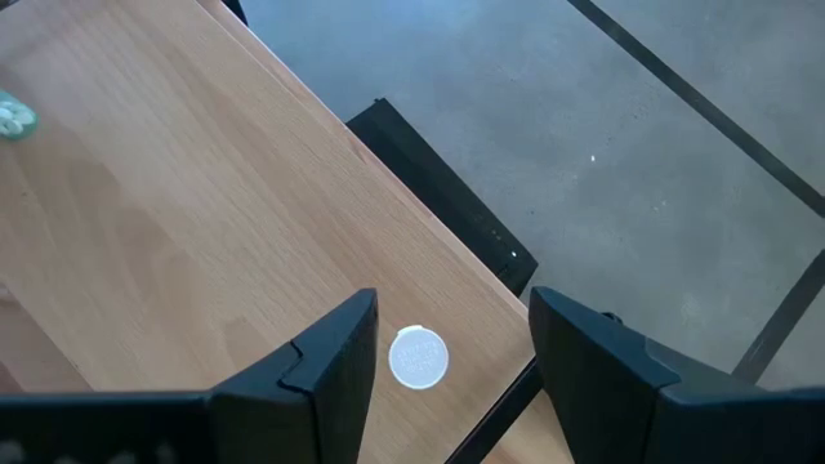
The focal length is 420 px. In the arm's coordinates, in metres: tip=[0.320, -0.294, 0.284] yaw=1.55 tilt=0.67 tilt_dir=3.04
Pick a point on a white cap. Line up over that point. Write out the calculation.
White cap: pixel (419, 356)
Going straight down, the gripper lands at: (422, 339)
Offset right in the image ≈ -0.001 m
Offset up in the image ≈ -0.010 m
Image right, in the arm's axes = (cos(yaw), sin(yaw)) = (cos(1.55), sin(1.55)) = (0.021, 1.000)
Image up, in the arm's axes = (-sin(yaw), cos(yaw)) = (-1.000, 0.021)
Move = offset right × image right + offset up × image up = -0.001 × (0.021, 1.000) + (-0.010) × (-1.000, 0.021) = (0.010, -0.001) m
Target = tip + move = (0.320, -0.294) + (0.010, -0.001) = (0.330, -0.295) m
Length of the move = √(0.010² + (-0.001)²) = 0.010 m
Lined up before moving (within 0.02 m)? 0.010 < 0.02, so yes
